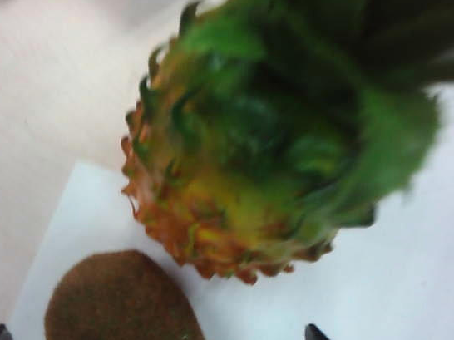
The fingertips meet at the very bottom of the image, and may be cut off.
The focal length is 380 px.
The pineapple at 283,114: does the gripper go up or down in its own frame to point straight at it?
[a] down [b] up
[b] up

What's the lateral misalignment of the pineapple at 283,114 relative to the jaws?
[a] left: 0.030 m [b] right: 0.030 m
[b] right: 0.030 m

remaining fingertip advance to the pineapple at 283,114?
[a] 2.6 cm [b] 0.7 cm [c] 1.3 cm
[a] 2.6 cm

